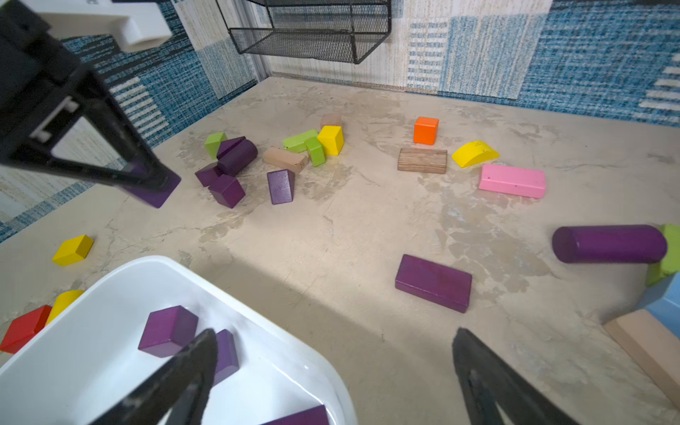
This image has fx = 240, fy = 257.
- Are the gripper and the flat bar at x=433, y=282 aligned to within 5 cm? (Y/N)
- N.
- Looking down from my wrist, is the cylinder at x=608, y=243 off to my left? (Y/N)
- N.
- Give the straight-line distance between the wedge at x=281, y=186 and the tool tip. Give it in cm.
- 25.0 cm.
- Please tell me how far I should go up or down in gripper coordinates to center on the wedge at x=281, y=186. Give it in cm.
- Down by 2.7 cm.
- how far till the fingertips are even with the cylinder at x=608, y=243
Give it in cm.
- 9.9 cm.
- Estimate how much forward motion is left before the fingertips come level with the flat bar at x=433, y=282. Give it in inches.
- 3.8 in.
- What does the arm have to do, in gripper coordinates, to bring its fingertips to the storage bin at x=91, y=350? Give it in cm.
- Left by 20.8 cm, down by 10.1 cm, forward by 6.7 cm.
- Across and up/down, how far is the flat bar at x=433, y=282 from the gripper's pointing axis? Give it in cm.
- Right by 8.3 cm, down by 5.6 cm.
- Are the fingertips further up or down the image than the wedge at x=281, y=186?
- Down.
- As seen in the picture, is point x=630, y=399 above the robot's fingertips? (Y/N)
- N.
